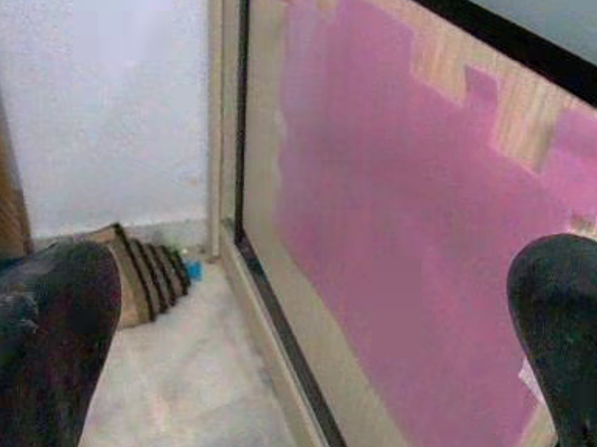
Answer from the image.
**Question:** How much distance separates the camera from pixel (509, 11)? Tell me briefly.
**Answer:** The distance from the camera to pixel (509, 11) is 43.5 cm.

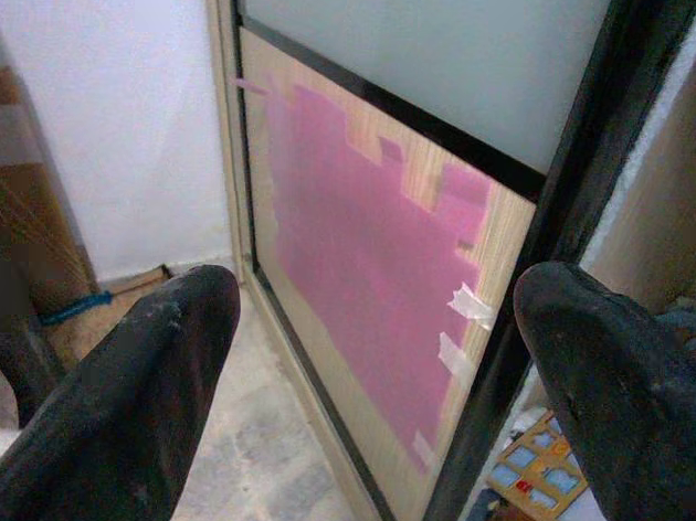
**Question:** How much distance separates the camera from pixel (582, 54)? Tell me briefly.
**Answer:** The distance from the camera to pixel (582, 54) is 25.3 cm.

